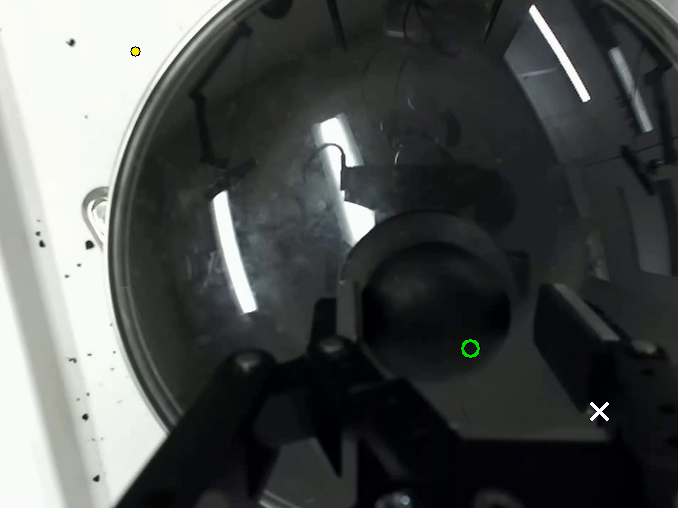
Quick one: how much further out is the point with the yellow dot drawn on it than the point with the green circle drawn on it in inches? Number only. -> 5.5
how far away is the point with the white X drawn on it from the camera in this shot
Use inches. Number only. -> 5.2
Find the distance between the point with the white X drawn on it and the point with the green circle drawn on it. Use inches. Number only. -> 1.5
